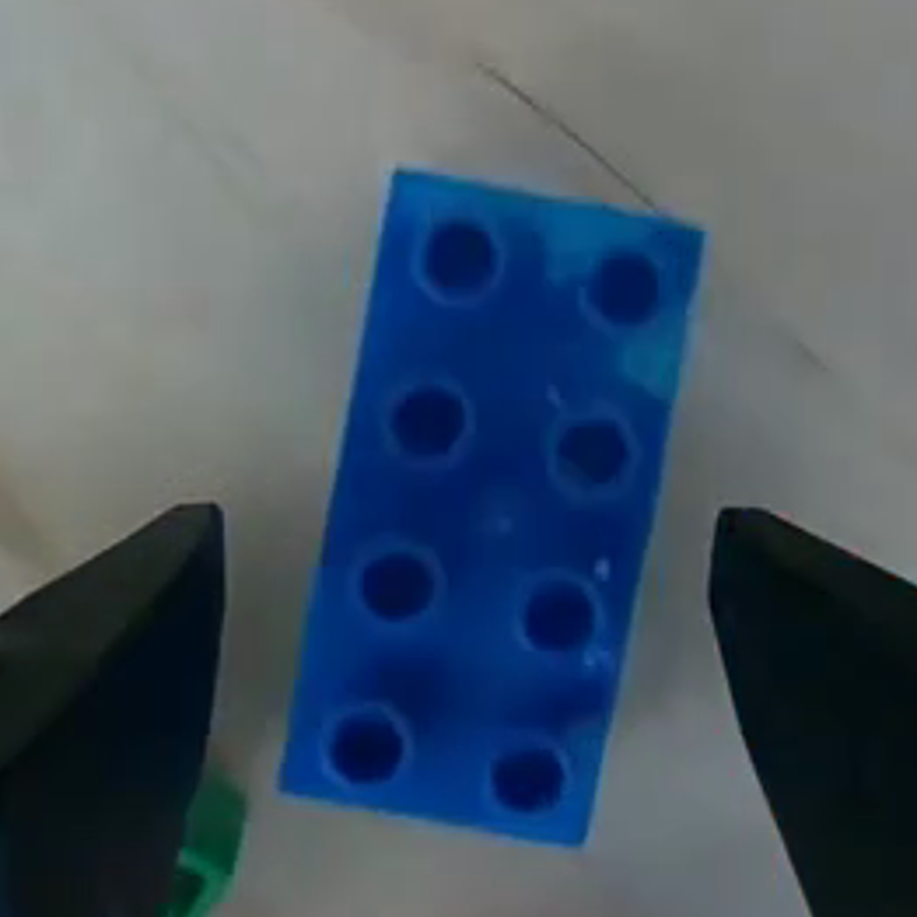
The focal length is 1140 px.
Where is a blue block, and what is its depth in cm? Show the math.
Pixel: (502, 505)
Endpoints: (431, 819), (552, 198)
Apparent span = √((552 − 431)² + (819 − 198)²) = 633 px
True span ≈ 6.4 cm
Distance from the camera = focal length × true span / apparent span = 1140 × 6.4 / 633 = 11.5 cm
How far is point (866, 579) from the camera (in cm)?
9.0
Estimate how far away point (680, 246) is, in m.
0.112
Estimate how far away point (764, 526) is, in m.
0.102
